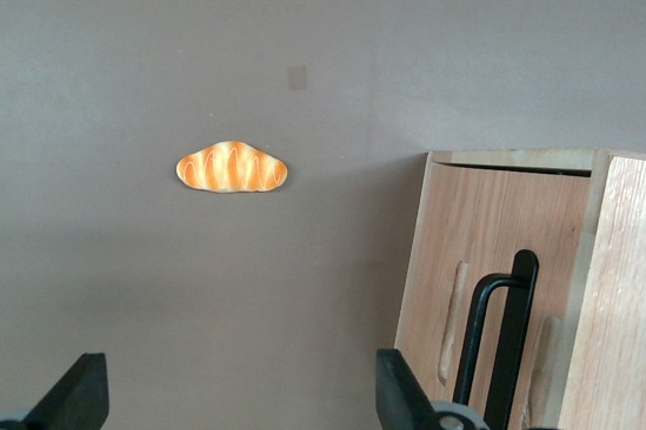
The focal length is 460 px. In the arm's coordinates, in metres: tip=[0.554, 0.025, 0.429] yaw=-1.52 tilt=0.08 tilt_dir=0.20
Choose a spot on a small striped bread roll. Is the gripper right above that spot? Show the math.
Small striped bread roll: pixel (232, 168)
Where the gripper would land: (265, 201)
Offset right in the picture ≈ -0.039 m
Offset up in the picture ≈ 0.044 m
Picture right, in the arm's axes = (cos(yaw), sin(yaw)) = (cos(-1.52), sin(-1.52)) = (0.051, -0.999)
Picture up, in the arm's axes = (-sin(yaw), cos(yaw)) = (0.999, 0.051)
Move = offset right · picture right + offset up · picture up = -0.039 · (0.051, -0.999) + 0.044 · (0.999, 0.051) = (0.042, 0.041) m
New position = tip + move = (0.554, 0.025) + (0.042, 0.041) = (0.596, 0.066) m
Distance to move = √(0.042² + 0.041²) = 0.059 m
Lined up (within 0.02 m)? 0.059 ≥ 0.02, so no
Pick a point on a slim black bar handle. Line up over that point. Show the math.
Slim black bar handle: pixel (512, 337)
Where the gripper would land: (265, 201)
Offset right in the picture ≈ 0.187 m
Offset up in the picture ≈ -0.073 m
Picture right, in the arm's axes = (cos(yaw), sin(yaw)) = (cos(-1.52), sin(-1.52)) = (0.051, -0.999)
Picture up, in the arm's axes = (-sin(yaw), cos(yaw)) = (0.999, 0.051)
Move = offset right · picture right + offset up · picture up = 0.187 · (0.051, -0.999) + (-0.073) · (0.999, 0.051) = (-0.063, -0.191) m
New position = tip + move = (0.554, 0.025) + (-0.063, -0.191) = (0.491, -0.166) m
Distance to move = √((-0.063)² + (-0.191)²) = 0.201 m
Lined up to begin with (within 0.02 m)? 0.201 ≥ 0.02, so no
